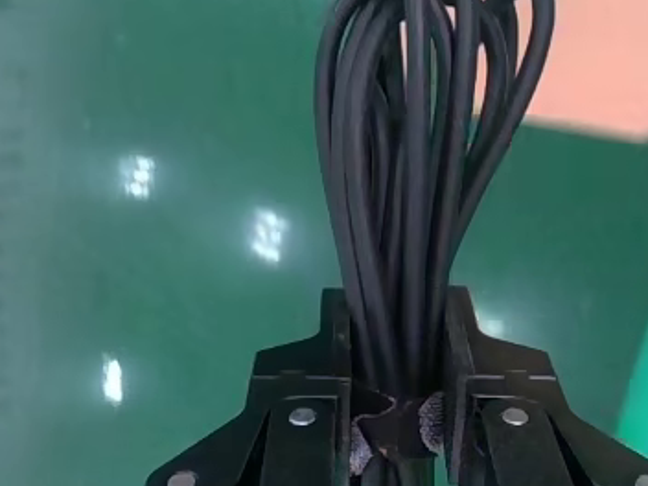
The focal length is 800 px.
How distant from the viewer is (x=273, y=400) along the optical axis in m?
0.129

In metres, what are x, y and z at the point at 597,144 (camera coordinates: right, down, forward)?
(0.148, -0.053, 0.434)

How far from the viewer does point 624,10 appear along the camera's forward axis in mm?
401

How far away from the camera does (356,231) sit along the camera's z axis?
152 mm

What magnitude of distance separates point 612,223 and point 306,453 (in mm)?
358

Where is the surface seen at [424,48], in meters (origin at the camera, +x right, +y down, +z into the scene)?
(0.018, -0.034, 0.144)

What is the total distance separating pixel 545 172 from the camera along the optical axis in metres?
0.451

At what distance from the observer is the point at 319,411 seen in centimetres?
12.2

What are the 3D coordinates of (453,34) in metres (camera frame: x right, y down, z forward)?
(0.024, -0.038, 0.148)

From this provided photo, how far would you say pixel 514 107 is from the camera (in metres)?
0.157

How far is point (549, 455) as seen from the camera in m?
0.109

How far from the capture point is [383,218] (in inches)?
6.10

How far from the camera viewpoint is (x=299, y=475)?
0.344 ft
